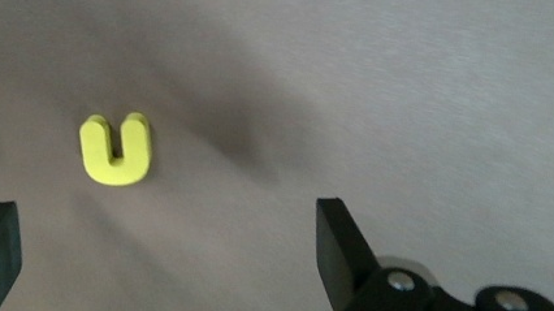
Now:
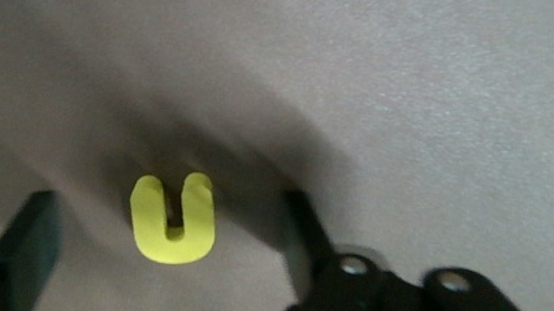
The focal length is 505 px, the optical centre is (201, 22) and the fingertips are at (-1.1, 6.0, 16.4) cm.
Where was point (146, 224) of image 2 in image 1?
[93, 151]
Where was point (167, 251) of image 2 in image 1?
[109, 174]
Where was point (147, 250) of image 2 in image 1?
[93, 172]
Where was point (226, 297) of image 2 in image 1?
[161, 215]
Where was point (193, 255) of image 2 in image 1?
[130, 178]
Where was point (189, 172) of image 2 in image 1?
[132, 110]
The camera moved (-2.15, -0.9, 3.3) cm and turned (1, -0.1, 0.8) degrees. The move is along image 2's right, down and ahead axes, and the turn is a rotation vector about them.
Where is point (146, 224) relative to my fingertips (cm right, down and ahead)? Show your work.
In image 1: (93, 151)
Lens distortion: small
Without the rotation = (93, 151) rotated by (-1, 0.1, -0.8) degrees = (95, 162)
Disparity in y = 162 − 224 = -62 px
Pixels from centre = 162 − 22 = 140 px
Depth = (focal length × move down − pixels from centre × move ahead) / disparity = (505 × (-0.9) − 140 × 3.3) / (-62) = (-454.5 − 462) / (-62) = -916.5 / (-62) = 14.8 cm
Right of the camera = (x − centre x) × depth / focal length = (146 − 201) × 14.8 / 505 = -1.6 cm
Down from the camera = (y − centre y) × depth / focal length = (224 − 22) × 14.8 / 505 = 5.9 cm
From the fingertips = (right, down, depth) − fingertips = (-1.6, 5.9, 14.8) − (-1.1, 6.0, 16.4) = (-0.5, -0.1, -1.6) cm
Would closing now pinch that exact spot? yes
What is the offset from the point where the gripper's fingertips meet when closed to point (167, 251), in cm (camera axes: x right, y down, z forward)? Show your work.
In image 1: (109, 174)
Lens distortion: small
Without the rotation = (109, 174) rotated by (-1, 0.1, -0.8) degrees = (112, 185)
Disparity in y = 185 − 251 = -66 px
Pixels from centre = 185 − 22 = 163 px
Depth = (focal length × move down − pixels from centre × move ahead) / disparity = (505 × (-0.9) − 163 × 3.3) / (-66) = (-454.5 − 537.9) / (-66) = -992.4 / (-66) = 15.0 cm
Right of the camera = (x − centre x) × depth / focal length = (167 − 201) × 15.0 / 505 = -1.0 cm
Down from the camera = (y − centre y) × depth / focal length = (251 − 22) × 15.0 / 505 = 6.8 cm
From the fingertips = (right, down, depth) − fingertips = (-1.0, 6.8, 15.0) − (-1.1, 6.0, 16.4) = (0.1, 0.8, -1.4) cm
Would closing now pinch that exact spot? yes
